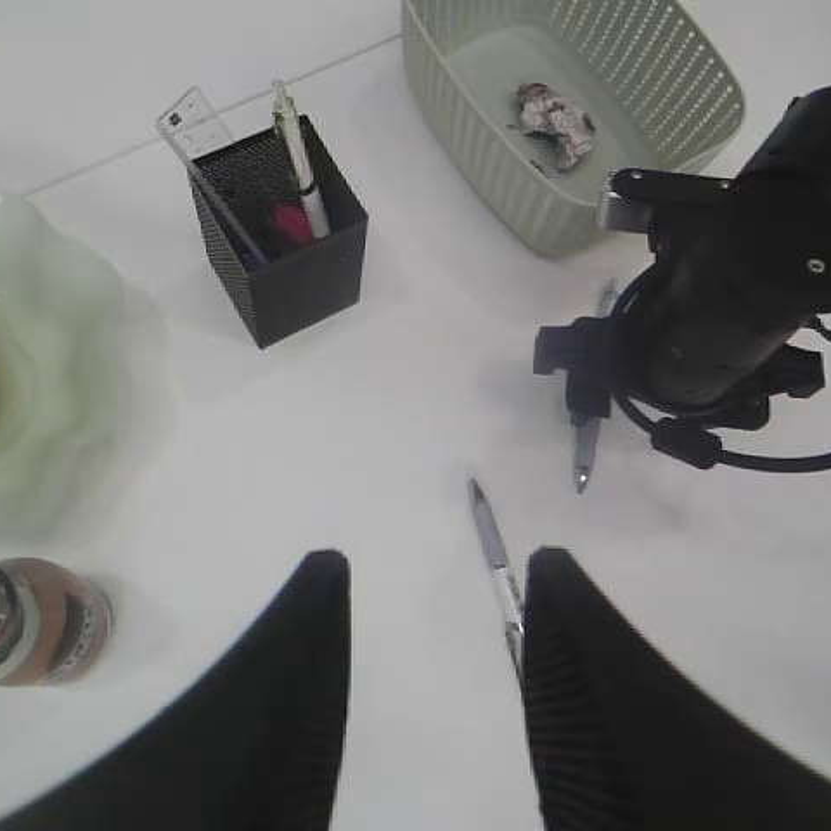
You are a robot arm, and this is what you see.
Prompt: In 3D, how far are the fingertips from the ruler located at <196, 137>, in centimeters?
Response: Roughly 37.4 cm.

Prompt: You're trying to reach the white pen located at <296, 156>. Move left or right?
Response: Left, as far as I can tell.

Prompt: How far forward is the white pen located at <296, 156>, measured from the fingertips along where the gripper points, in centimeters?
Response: About 37.4 cm along the axis.

